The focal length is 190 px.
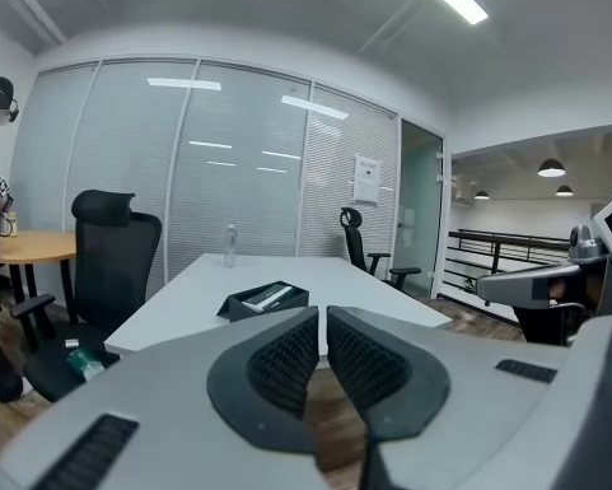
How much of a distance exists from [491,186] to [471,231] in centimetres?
81.8

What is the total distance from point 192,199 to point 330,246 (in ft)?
4.08

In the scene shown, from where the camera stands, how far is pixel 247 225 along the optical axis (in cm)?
152.9

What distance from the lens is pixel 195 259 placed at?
4.776 ft

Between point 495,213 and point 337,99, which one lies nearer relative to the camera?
point 337,99

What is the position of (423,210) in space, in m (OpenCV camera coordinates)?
(1.508, -0.411, 2.180)

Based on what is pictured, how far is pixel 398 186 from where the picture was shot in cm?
187.1

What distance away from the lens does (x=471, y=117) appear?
5.663 feet

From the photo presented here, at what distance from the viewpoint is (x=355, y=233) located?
1.31 meters

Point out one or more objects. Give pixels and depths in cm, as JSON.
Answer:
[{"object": "holder", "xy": [264, 301], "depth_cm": 49.9}, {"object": "bottle", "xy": [228, 245], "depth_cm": 99.2}]

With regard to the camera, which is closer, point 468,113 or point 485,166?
point 468,113

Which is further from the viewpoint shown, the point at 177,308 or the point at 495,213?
the point at 495,213

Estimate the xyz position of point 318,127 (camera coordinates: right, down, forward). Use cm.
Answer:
(10.7, -106.7, 154.0)

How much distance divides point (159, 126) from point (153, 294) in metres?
1.38

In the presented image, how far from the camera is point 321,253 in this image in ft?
5.77

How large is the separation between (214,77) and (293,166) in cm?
108.8

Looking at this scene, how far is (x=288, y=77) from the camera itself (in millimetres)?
1364

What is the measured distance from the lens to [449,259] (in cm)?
250.7
